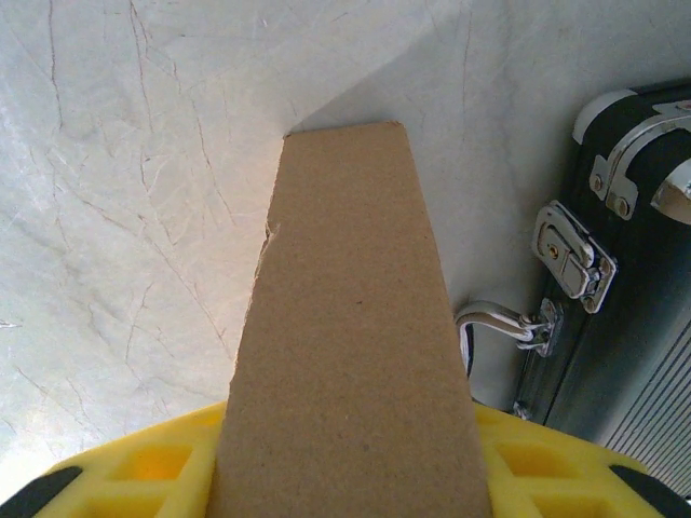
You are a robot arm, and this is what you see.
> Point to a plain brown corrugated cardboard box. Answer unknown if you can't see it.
[346, 302]
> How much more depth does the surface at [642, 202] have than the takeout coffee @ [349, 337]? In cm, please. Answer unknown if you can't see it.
unknown
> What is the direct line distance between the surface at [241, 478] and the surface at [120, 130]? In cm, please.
Approximately 11.9 cm.
